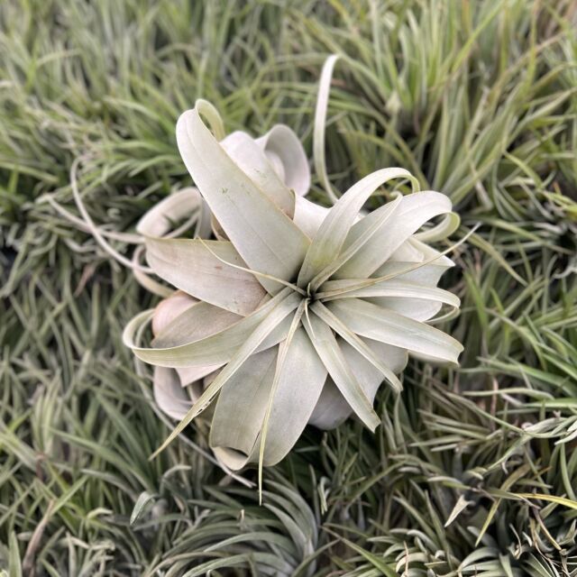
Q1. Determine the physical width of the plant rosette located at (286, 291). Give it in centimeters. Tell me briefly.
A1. The span of the plant rosette located at (286, 291) from edge to edge is 18 cm.

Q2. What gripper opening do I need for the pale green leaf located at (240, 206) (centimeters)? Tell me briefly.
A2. The breadth of the pale green leaf located at (240, 206) is about 3 cm.

